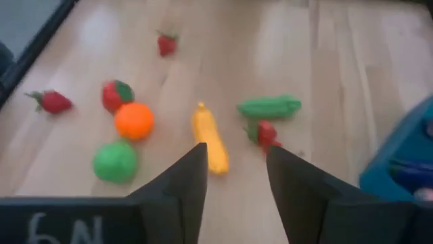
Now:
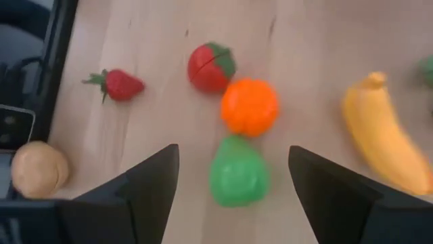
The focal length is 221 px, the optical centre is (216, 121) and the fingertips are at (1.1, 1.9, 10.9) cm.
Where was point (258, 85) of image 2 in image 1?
[139, 105]
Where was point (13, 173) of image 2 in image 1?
out of view
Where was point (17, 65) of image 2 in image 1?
out of view
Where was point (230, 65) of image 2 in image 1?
[128, 94]
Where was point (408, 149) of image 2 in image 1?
[218, 148]
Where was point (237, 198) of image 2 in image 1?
[108, 168]
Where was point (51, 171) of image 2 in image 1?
out of view
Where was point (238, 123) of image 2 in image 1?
[123, 129]
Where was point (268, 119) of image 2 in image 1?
[142, 127]
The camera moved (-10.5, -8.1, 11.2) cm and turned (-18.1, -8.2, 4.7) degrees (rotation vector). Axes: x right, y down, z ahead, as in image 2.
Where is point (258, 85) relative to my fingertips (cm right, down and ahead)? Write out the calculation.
Match in image 1: (139, 105)
Lens distortion: small
Without the rotation = (139, 105) rotated by (18.1, 8.2, -4.7) degrees = (165, 38)
Shift in x = 165 - 258 = -93 px
Pixels from centre = 165 - 216 = -51 px
Depth = (focal length * move right - pixels from centre * move ahead) / shift = (221 * (-10.5) - (-51) * 11.2) / (-93) = (-2320.5 - (-571.2)) / (-93) = -1749.3 / (-93) = 18.8 cm
Right of the camera = (x - centre x) * depth / focal length = (258 - 216) * 18.8 / 221 = 3.6 cm
Down from the camera = (y - centre y) * depth / focal length = (85 - 121) * 18.8 / 221 = -3.1 cm
From the fingertips = (right, down, depth) - fingertips = (3.6, -3.1, 18.8) - (1.1, 1.9, 10.9) = (2.5, -5.0, 7.9) cm
Would the fingertips close on that exact spot? no
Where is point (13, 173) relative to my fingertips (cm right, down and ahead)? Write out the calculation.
Match in image 1: out of view, so can't triangulate
Estimated depth ~ 20.2 cm
Right of the camera ~ -18.8 cm
Down from the camera ~ 4.8 cm
From the fingertips = (right, down, depth) - fingertips = (-18.8, 4.8, 20.2) - (1.1, 1.9, 10.9) = (-19.9, 2.9, 9.3) cm
Would the fingertips close on that exact spot? no
